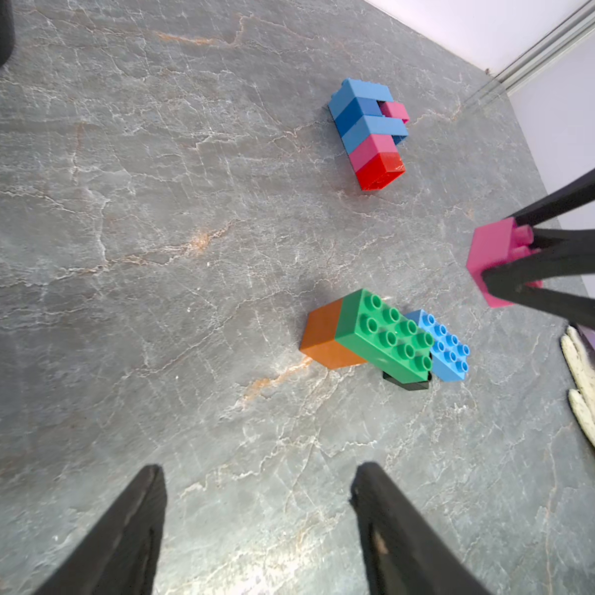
If the arm jogs its gripper a bit to the left in the camera image, does that move it away from or toward the pink brick at pixel 377,143?
Answer:
Away from
Would packing the pink brick at pixel 377,143 away shrink the tally of items left of the gripper in the camera's view?
Answer:
No
